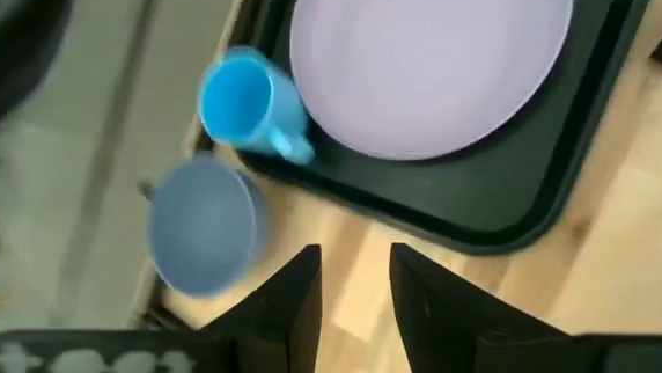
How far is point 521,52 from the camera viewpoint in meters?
0.329

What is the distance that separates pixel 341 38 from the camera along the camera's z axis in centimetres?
40.5

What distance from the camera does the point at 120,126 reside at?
0.543 metres

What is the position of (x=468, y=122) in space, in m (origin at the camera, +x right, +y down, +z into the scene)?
(0.120, -0.056, 0.332)

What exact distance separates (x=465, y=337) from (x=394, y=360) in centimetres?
34.1

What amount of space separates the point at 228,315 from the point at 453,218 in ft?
1.036

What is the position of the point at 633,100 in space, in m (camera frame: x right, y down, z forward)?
(0.243, -0.069, 0.304)

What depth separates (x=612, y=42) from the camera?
30.9 centimetres

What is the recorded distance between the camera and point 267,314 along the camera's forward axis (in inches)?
2.52

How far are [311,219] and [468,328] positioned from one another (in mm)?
352

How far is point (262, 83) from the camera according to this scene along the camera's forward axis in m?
0.378

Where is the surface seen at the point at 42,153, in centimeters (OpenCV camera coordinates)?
(-48.8, -5.6, 61.9)

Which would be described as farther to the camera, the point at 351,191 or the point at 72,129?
the point at 72,129

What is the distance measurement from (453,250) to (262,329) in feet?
0.990

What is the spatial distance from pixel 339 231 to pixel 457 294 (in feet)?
1.066

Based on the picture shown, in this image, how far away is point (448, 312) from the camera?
0.067m

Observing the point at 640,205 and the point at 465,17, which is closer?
the point at 640,205

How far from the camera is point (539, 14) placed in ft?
1.044

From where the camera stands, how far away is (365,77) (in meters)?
0.391

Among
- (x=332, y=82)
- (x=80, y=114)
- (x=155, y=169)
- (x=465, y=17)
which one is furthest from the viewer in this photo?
(x=80, y=114)

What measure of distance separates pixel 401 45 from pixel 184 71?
0.289 meters

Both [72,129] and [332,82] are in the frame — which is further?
[72,129]

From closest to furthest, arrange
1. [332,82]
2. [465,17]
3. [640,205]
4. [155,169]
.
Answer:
[640,205] → [465,17] → [332,82] → [155,169]
